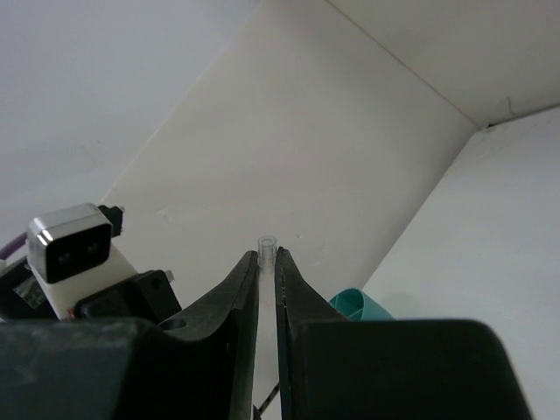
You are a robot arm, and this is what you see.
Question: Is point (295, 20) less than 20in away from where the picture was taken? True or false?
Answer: False.

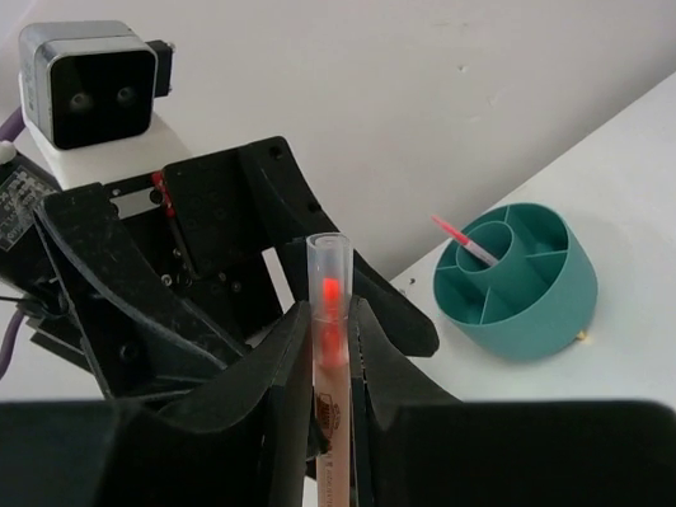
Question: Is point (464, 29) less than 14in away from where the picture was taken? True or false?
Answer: False.

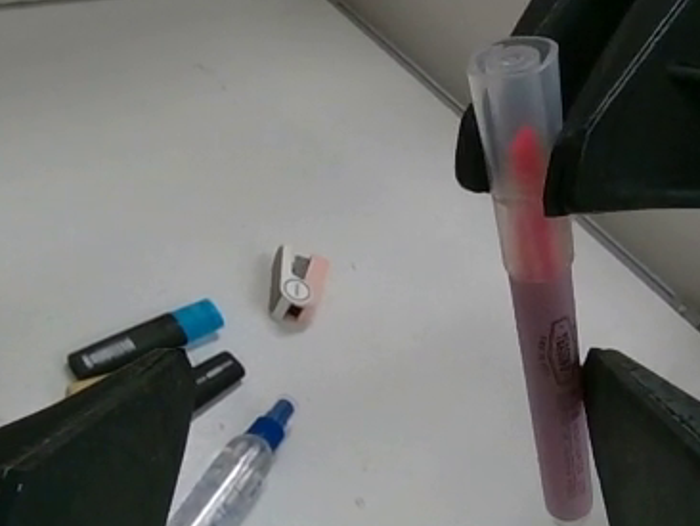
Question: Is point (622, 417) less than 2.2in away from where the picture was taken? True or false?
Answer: False.

